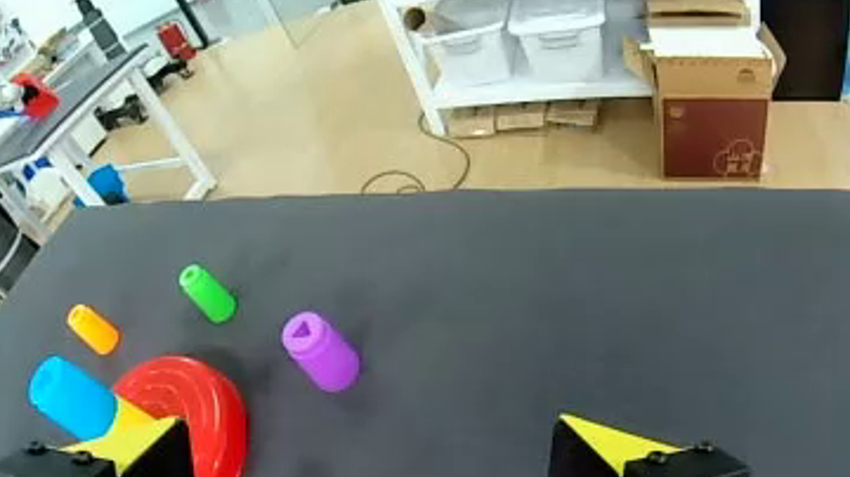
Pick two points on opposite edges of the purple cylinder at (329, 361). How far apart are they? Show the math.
True span ~ 6.3 cm
Endpoints: (288, 320), (352, 384)
Apparent span = sqrt((352 - 288)**2 + (384 - 320)**2) = 91 px
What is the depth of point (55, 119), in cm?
153.8
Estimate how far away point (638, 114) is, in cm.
151.3
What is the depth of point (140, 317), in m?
0.490
